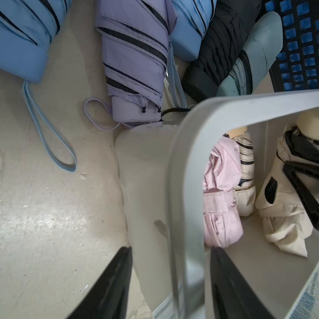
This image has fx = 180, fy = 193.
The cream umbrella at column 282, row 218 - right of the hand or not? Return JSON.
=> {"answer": true}
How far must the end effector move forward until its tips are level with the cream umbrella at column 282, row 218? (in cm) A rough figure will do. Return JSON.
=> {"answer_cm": 13}
